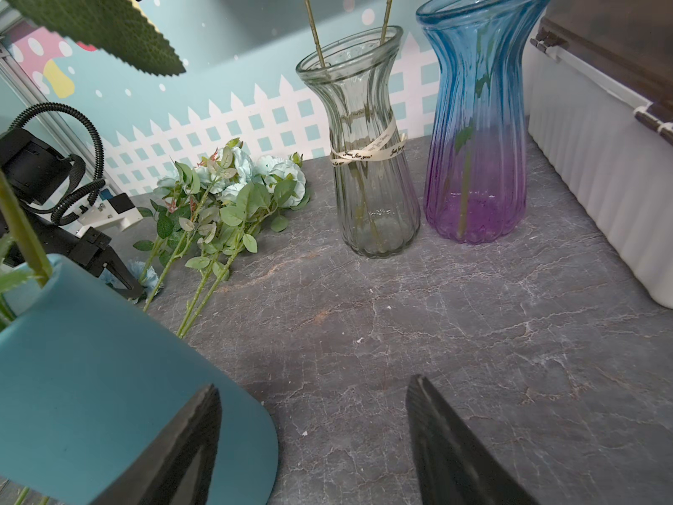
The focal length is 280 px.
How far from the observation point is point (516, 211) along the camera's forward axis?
1.062 feet

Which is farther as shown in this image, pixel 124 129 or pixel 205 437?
pixel 124 129

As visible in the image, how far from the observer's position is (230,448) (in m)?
0.183

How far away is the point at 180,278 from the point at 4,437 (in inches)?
15.15

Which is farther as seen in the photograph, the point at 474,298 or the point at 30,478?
the point at 474,298

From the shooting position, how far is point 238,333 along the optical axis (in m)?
0.347

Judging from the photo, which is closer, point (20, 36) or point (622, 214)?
point (622, 214)

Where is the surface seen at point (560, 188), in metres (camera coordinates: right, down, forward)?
(0.278, -0.075, 0.383)

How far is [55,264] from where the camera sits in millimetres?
113

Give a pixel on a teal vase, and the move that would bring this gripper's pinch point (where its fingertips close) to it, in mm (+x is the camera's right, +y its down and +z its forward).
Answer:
[86, 371], offset (-96, -1, 13)

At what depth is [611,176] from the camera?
284 mm

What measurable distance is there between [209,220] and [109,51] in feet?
1.313

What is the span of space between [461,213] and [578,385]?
171mm

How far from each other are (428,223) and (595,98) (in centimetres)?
18.3

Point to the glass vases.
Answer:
(366,153)

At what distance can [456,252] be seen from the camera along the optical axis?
35.5 centimetres

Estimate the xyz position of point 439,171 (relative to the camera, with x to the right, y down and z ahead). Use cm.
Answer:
(11.1, -8.3, 32.1)

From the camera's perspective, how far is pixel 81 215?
362 mm

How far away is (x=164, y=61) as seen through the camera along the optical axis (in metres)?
0.106
